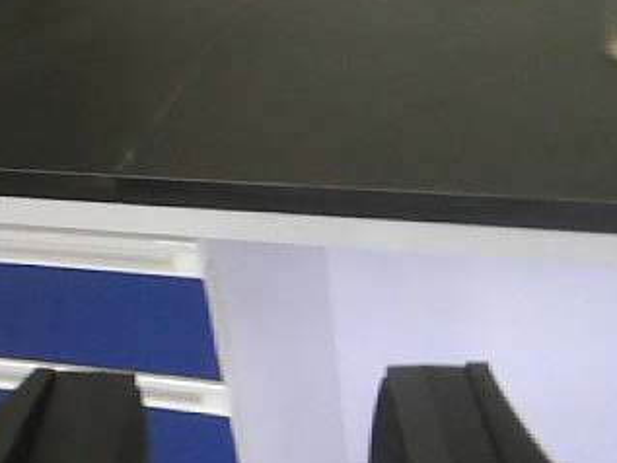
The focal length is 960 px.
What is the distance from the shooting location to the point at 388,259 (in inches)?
42.01

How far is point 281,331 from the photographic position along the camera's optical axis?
905mm

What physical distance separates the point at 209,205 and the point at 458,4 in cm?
33.7

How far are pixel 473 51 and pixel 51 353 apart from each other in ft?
1.390

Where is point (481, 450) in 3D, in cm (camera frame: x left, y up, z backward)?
(-1.8, -2.3, -10.3)

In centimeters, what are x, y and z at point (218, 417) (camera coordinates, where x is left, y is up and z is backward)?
(7.3, -15.1, -79.6)

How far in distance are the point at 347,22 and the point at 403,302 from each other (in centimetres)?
36.3

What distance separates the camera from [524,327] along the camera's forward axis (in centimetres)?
106.7

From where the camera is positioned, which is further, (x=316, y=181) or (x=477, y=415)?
(x=316, y=181)

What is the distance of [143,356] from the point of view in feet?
2.558

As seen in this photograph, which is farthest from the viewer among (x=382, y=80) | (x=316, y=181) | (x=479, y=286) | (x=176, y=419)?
(x=479, y=286)

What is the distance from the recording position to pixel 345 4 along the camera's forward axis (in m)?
0.885

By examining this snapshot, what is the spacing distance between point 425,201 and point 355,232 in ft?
0.180

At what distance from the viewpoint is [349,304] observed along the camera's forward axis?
3.617ft

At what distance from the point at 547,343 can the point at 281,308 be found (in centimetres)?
33.5

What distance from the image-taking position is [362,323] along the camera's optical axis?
3.644ft

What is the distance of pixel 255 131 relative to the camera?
0.692 m

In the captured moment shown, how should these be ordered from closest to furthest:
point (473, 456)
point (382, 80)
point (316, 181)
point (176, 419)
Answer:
1. point (473, 456)
2. point (316, 181)
3. point (382, 80)
4. point (176, 419)

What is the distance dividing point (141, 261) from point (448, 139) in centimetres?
24.6

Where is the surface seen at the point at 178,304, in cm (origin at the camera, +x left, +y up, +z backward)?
(10.0, -5.6, -74.0)

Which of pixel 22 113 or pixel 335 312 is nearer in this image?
pixel 22 113

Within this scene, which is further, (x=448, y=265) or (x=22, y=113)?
(x=448, y=265)

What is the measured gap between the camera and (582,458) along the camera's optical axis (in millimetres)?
1133
